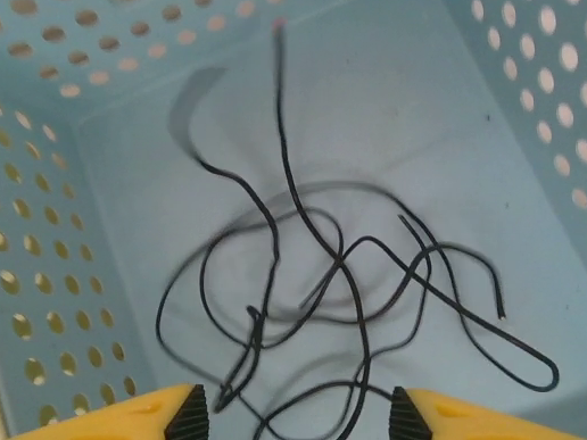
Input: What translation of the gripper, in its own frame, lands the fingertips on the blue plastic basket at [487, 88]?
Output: right 3.3 in, up 1.8 in and forward 5.6 in
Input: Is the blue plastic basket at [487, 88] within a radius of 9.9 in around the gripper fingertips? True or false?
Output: true
